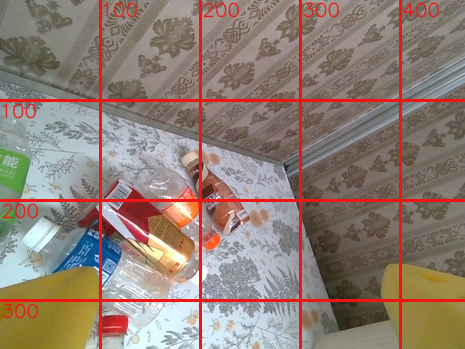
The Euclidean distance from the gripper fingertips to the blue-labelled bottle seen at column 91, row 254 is 24.8 centimetres.
